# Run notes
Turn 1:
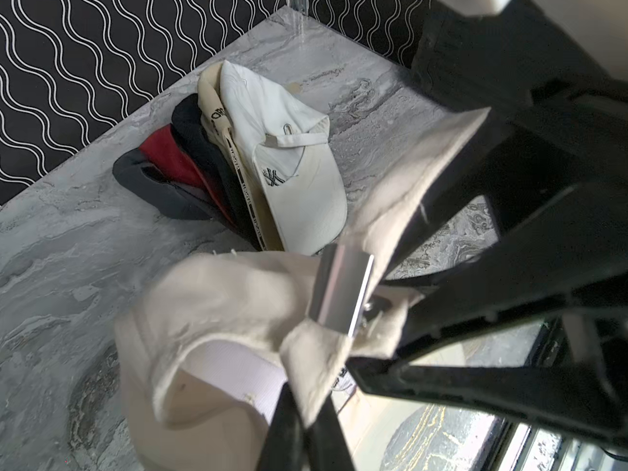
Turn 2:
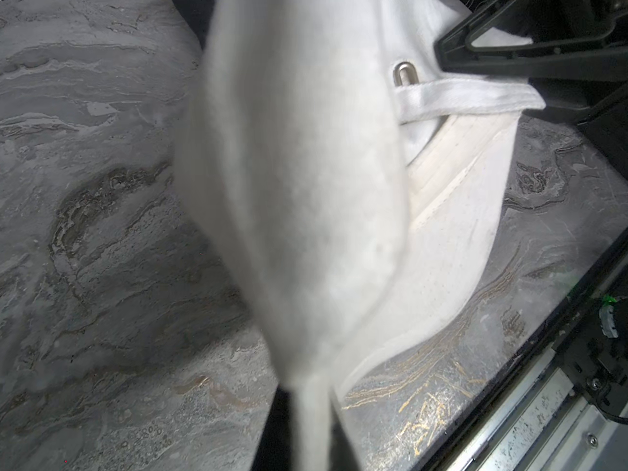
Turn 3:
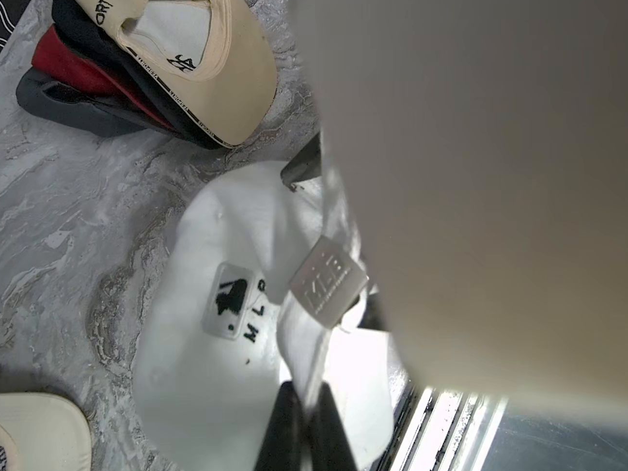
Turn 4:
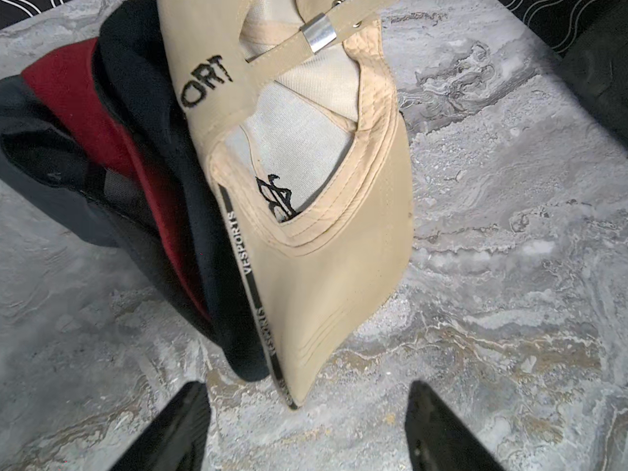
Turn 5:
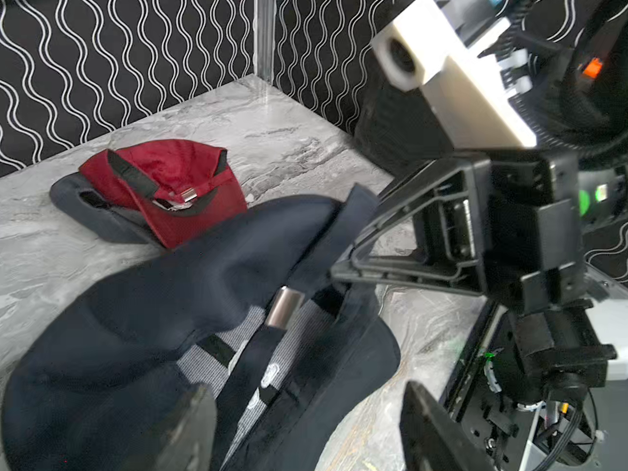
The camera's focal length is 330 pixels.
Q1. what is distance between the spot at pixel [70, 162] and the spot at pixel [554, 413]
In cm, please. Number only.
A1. 78.8

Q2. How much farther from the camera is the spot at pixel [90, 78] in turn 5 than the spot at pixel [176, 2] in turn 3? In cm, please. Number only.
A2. 22.0

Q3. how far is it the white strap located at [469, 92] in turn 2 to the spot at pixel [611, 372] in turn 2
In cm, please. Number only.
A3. 38.0

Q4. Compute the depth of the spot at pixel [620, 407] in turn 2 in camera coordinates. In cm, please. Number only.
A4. 35.1

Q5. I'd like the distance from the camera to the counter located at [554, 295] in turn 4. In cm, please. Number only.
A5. 28.5

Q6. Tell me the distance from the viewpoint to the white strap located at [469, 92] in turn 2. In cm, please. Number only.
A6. 14.4

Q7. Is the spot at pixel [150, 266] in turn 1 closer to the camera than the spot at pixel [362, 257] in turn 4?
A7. no

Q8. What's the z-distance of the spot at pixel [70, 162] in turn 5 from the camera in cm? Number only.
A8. 55.5

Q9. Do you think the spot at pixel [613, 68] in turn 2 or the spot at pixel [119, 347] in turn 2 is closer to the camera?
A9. spot at pixel [613, 68] in turn 2

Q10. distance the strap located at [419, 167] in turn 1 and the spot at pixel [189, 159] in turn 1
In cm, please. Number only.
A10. 35.6

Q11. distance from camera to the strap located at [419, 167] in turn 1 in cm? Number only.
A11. 10.0

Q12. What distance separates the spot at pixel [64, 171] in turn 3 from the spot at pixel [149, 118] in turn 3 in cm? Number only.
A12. 17.7

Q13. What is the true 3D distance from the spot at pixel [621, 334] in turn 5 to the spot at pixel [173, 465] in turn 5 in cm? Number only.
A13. 40.8

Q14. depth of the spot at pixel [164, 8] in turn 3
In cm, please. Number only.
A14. 33.2

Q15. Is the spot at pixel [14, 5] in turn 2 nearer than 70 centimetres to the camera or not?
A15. yes

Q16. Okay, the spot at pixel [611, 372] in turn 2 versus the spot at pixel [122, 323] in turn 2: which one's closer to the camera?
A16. spot at pixel [122, 323] in turn 2

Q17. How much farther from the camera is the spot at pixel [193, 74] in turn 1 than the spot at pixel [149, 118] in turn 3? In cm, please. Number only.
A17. 26.3

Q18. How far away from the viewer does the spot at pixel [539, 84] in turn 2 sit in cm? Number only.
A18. 15.5

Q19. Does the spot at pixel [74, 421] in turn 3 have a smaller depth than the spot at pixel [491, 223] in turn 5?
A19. no

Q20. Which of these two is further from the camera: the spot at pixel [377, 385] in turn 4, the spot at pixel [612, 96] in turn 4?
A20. spot at pixel [612, 96] in turn 4

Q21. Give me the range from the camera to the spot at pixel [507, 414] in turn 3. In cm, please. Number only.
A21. 38.5

